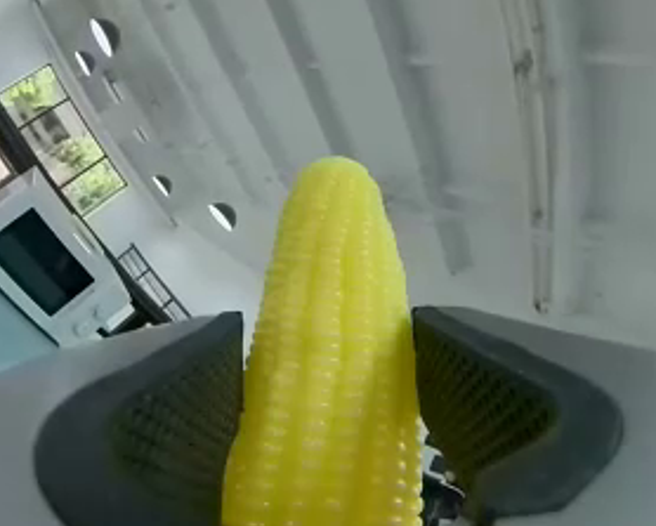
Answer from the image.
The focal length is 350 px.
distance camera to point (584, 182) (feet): 8
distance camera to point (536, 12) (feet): 5
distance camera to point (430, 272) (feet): 16
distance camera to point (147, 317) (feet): 5
